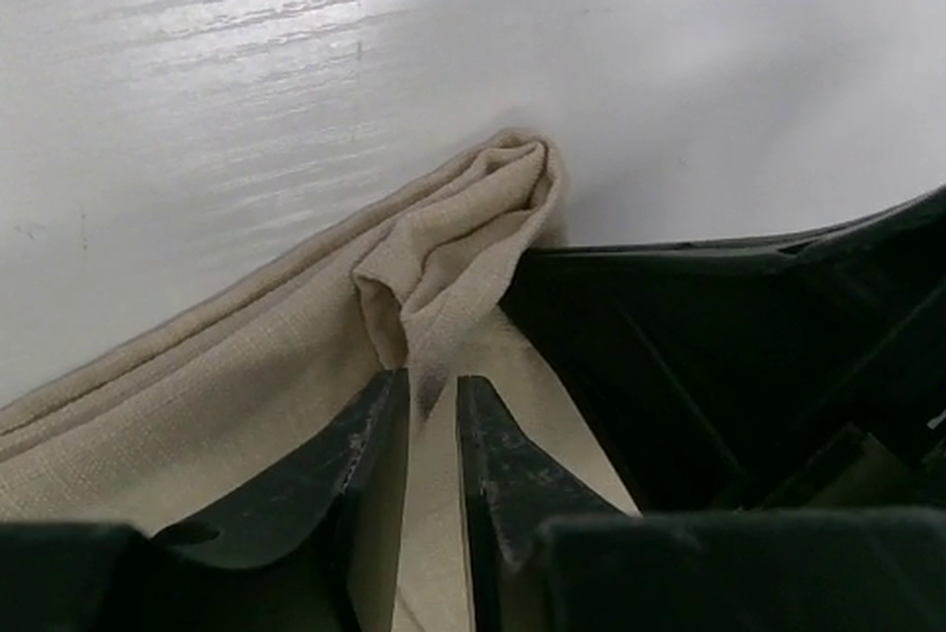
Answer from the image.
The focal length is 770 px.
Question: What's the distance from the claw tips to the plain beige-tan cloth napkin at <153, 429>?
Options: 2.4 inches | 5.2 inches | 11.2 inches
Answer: 2.4 inches

